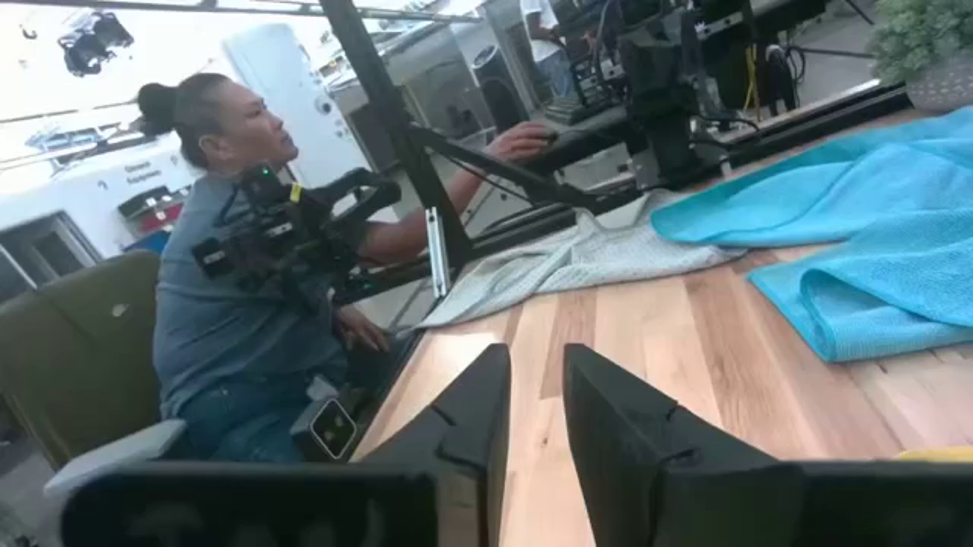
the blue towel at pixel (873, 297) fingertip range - 32.2 cm
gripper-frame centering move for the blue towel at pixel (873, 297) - right by 24.1 cm, then down by 7.0 cm
